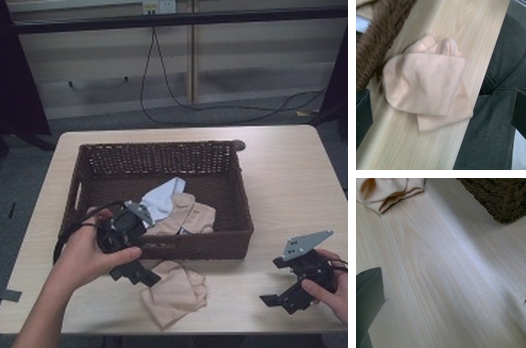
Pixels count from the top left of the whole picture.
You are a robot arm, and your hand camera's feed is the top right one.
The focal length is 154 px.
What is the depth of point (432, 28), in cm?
23.6
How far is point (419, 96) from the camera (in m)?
0.198
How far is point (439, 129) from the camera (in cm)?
21.8
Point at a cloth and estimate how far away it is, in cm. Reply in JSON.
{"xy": [429, 88], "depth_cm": 19.8}
